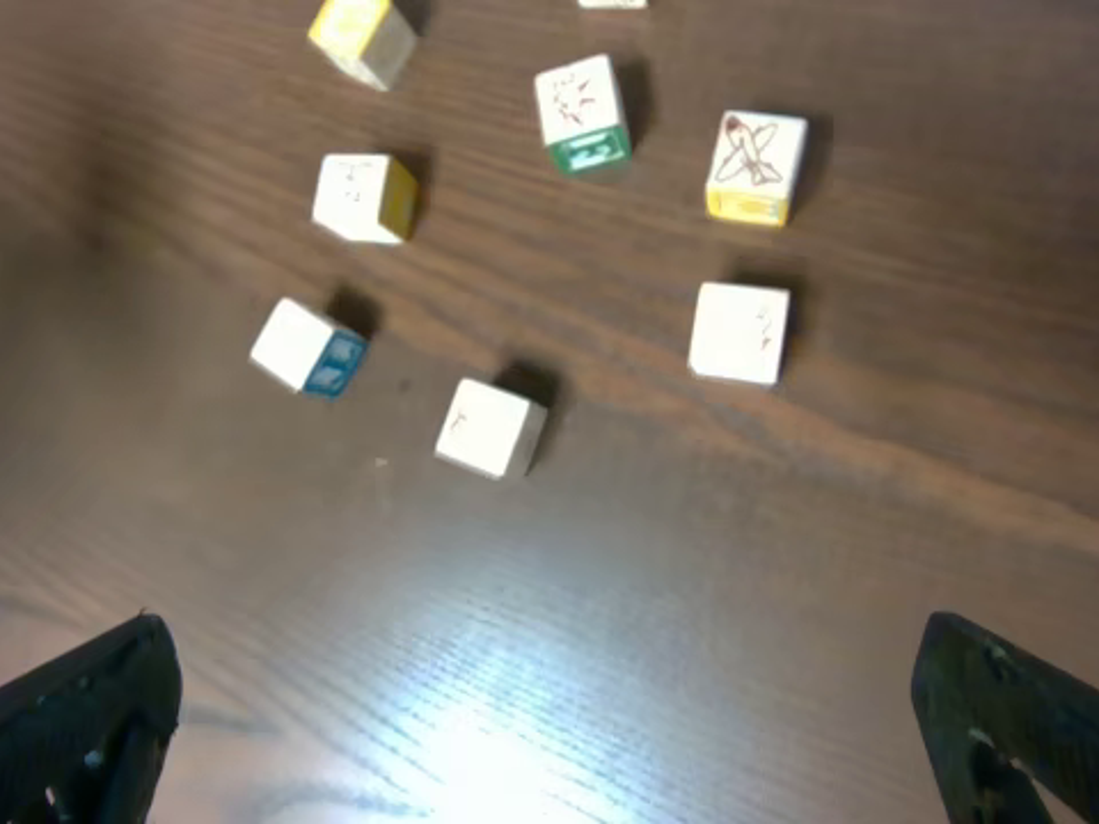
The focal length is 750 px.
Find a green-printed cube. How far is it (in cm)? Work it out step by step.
Position in the image: (578, 99)
Edges: (568, 65), (594, 167)
Apparent size = sqrt((594 - 568)**2 + (167 - 65)**2) = 105 px
Actual size ~ 4.0 cm
Depth = focal length * actual size / apparent size = 750 * 4.0 / 105 = 28.6 cm
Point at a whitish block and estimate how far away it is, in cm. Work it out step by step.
Position in the image: (740, 317)
Edges: (732, 378), (744, 287)
Apparent size = sqrt((744 - 732)**2 + (378 - 287)**2) = 92 px
Actual size ~ 3.2 cm
Depth = focal length * actual size / apparent size = 750 * 3.2 / 92 = 26.1 cm
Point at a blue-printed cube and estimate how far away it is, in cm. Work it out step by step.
Position in the image: (307, 351)
Edges: (263, 327), (351, 376)
Apparent size = sqrt((351 - 263)**2 + (376 - 327)**2) = 101 px
Actual size ~ 4.2 cm
Depth = focal length * actual size / apparent size = 750 * 4.2 / 101 = 31.2 cm
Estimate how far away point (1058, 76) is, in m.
0.267
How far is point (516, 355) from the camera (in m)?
0.313
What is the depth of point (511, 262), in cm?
31.9
